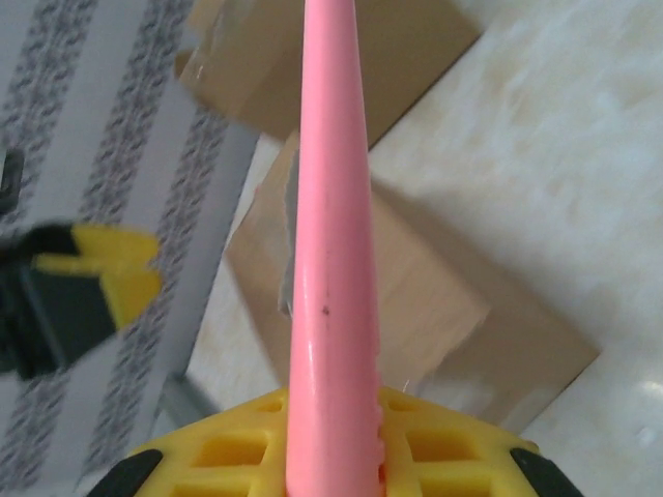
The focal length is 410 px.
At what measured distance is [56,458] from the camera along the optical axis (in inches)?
28.47

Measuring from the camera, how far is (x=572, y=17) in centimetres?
35.7

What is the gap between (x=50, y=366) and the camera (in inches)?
8.78

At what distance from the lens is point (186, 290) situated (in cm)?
82.3

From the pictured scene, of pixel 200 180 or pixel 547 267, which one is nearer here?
pixel 547 267

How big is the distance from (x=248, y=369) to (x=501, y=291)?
45.7 centimetres

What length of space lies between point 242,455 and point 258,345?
21.47 inches

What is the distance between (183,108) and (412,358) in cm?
73.0

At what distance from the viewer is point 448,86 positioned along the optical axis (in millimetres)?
447

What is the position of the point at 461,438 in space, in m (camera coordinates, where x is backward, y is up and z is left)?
(-0.071, -0.033, -0.023)

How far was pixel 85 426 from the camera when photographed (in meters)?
0.743

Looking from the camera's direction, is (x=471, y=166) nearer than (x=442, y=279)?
No

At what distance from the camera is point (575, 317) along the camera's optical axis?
29.7cm

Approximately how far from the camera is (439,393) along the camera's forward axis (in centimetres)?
20.2

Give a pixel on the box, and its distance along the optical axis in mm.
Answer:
(445, 300), 193 mm

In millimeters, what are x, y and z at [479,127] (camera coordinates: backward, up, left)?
(-404, 124, -147)

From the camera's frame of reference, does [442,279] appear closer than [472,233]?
Yes

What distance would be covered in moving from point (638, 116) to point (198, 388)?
2.306 feet
